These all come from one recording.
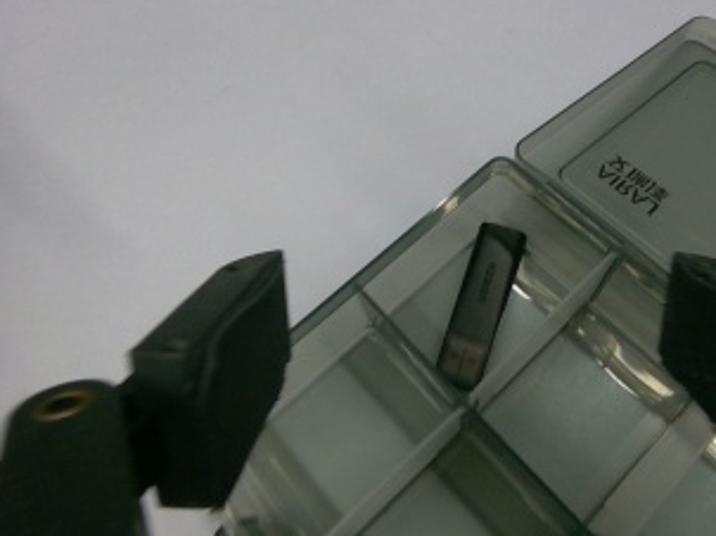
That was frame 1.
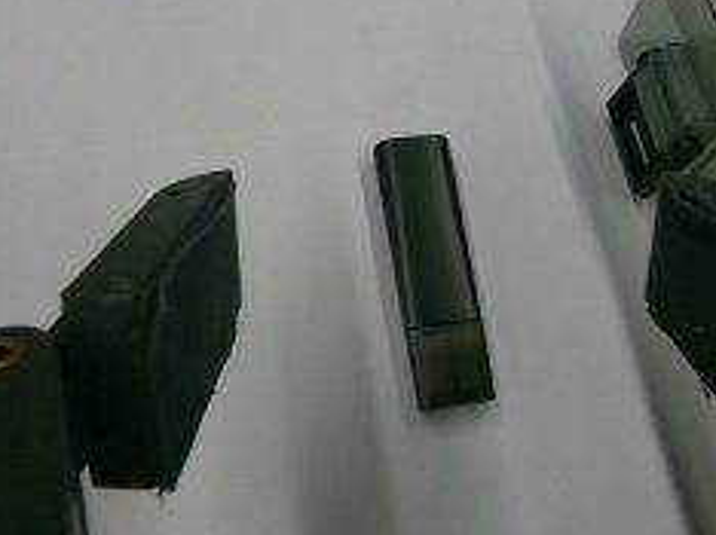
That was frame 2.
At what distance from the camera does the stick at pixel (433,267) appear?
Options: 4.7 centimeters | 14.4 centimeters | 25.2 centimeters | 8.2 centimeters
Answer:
14.4 centimeters
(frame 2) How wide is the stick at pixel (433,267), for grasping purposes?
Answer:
1.6 centimeters.
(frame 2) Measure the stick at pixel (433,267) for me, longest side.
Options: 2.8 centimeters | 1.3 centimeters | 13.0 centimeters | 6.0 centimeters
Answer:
6.0 centimeters
